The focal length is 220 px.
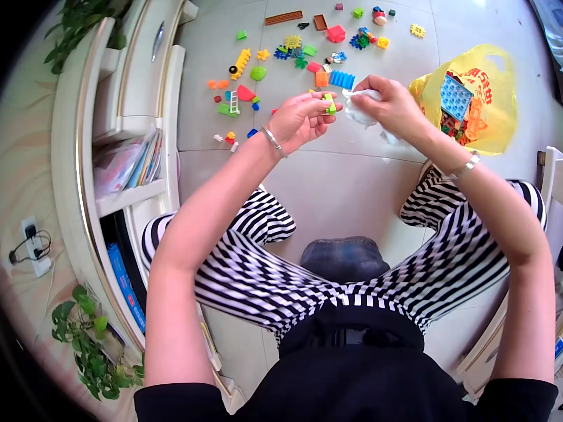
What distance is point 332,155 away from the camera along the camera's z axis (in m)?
0.634

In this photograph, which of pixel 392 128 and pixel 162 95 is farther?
pixel 162 95

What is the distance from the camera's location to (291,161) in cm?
65.5

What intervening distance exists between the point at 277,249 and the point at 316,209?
191 millimetres

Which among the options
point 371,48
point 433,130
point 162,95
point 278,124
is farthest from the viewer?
point 162,95

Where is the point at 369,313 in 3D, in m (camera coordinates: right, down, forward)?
(0.143, 0.173, 0.309)

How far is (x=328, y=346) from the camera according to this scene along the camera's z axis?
28.5 cm

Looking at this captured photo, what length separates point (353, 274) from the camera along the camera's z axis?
487 millimetres

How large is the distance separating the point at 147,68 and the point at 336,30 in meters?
0.579

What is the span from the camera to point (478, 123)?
0.380m

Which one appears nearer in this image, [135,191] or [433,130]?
[433,130]

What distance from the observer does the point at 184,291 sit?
8.78 inches

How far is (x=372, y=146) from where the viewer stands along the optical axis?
607 millimetres

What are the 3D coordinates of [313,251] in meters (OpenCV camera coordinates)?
(0.095, 0.121, 0.635)

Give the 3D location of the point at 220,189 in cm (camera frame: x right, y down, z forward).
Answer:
(-7.7, -2.6, 26.4)

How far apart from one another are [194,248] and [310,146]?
49.5 centimetres

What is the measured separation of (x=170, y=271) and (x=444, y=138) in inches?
14.19

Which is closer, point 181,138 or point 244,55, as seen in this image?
point 244,55

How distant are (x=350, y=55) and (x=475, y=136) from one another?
0.441m

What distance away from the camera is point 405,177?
60.2 cm

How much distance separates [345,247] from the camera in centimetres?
60.9

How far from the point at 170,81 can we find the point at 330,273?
783 millimetres

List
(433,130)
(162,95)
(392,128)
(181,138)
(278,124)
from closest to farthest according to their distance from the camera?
(433,130)
(392,128)
(278,124)
(162,95)
(181,138)
